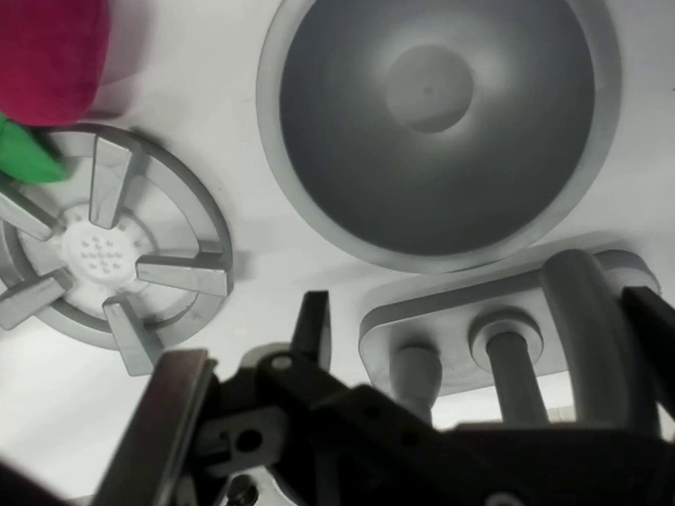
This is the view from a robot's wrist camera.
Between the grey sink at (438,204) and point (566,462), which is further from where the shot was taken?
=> grey sink at (438,204)
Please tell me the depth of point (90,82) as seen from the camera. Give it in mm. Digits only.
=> 232
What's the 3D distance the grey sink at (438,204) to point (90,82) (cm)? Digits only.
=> 16.2
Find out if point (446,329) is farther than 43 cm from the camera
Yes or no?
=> no
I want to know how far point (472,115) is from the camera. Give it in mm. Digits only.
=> 238
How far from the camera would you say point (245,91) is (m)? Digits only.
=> 0.246
